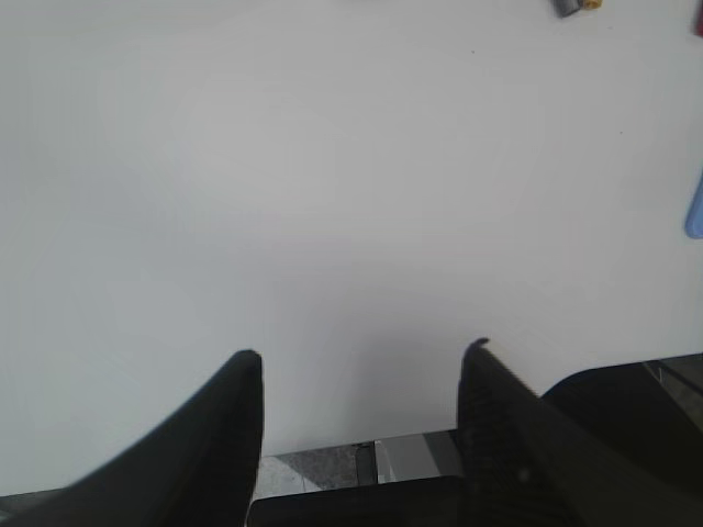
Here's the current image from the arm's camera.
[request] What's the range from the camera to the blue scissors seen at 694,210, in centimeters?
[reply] 32.7 cm
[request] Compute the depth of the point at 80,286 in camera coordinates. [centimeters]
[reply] 31.2 cm
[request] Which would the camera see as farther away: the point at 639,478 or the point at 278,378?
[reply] The point at 278,378
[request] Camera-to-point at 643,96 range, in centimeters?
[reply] 32.2 cm
